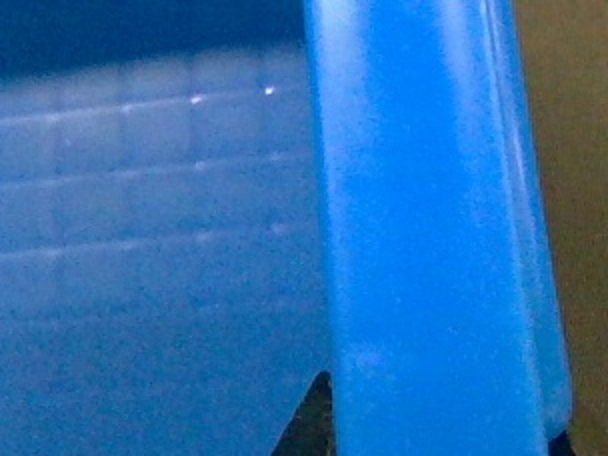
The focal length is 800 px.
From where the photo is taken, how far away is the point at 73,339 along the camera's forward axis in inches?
8.77

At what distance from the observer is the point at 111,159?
0.243 metres

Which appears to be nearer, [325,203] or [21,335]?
[325,203]

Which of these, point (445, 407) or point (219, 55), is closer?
point (445, 407)

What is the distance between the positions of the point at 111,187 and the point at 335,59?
0.589 ft

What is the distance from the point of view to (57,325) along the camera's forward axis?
22.4cm

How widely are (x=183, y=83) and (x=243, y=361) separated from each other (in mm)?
83

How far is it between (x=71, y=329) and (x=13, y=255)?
0.105 feet

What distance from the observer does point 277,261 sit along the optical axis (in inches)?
9.33

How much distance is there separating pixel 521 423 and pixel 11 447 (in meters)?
0.191

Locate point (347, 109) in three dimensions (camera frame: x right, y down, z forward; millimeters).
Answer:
(4, -11, 71)

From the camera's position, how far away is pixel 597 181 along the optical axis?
0.333 metres

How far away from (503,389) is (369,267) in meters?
0.015

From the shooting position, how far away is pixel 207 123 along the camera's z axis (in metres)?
0.240

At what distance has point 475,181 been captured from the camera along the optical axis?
68 mm

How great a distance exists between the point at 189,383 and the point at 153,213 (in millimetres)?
51

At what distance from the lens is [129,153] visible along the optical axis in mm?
243

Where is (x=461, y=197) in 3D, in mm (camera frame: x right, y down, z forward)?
(13, -3, 68)

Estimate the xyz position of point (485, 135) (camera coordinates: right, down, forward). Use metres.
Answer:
(0.016, -0.008, 0.069)

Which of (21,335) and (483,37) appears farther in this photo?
(21,335)

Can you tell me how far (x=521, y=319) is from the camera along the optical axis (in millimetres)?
65
